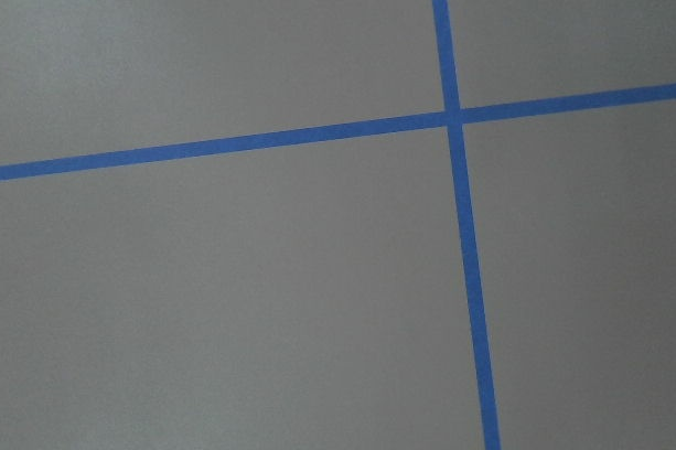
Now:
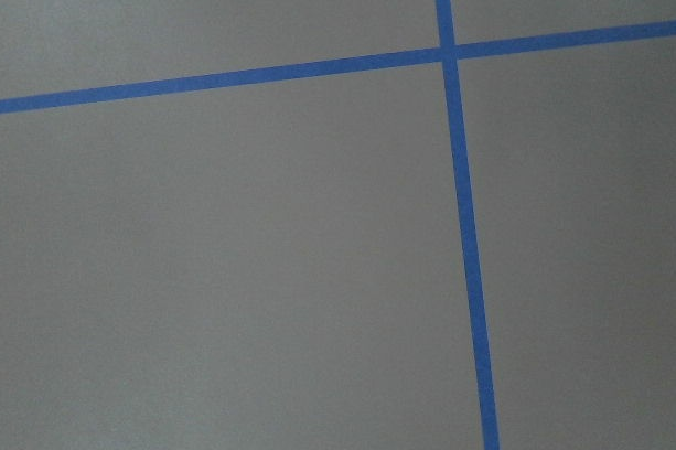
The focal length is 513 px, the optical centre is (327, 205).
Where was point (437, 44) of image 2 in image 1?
[442, 109]
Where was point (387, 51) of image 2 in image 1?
[391, 115]
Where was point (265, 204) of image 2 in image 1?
[269, 272]
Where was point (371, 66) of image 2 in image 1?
[375, 131]
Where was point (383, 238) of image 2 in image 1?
[390, 307]
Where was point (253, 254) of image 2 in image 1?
[257, 323]
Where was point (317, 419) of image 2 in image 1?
out of view
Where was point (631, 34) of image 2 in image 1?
[639, 97]
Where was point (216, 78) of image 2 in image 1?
[218, 144]
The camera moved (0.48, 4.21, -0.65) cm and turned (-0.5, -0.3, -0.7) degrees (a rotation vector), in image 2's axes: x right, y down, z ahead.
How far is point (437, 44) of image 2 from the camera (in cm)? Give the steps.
Match in image 1: (442, 109)
Lens distortion: small
Without the rotation = (442, 109) rotated by (0.5, 0.3, 0.7) degrees = (446, 106)
Shift in y = 106 - 44 = 62 px
Pixels from centre = 106 - 205 = -99 px
Depth = (focal length · move down - pixels from centre · move ahead) / shift = (513 · 4.21 - (-99) · (-0.65)) / 62 = (2159.73 - 64.35) / 62 = 2095.38 / 62 = 33.8 cm
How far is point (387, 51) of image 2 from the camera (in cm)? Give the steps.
Match in image 1: (391, 115)
Lens distortion: small
Without the rotation = (391, 115) rotated by (0.5, 0.3, 0.7) degrees = (395, 111)
Shift in y = 111 - 51 = 60 px
Pixels from centre = 111 - 205 = -94 px
Depth = (focal length · move down - pixels from centre · move ahead) / shift = (513 · 4.21 - (-94) · (-0.65)) / 60 = (2159.73 - 61.1) / 60 = 2098.63 / 60 = 35.0 cm
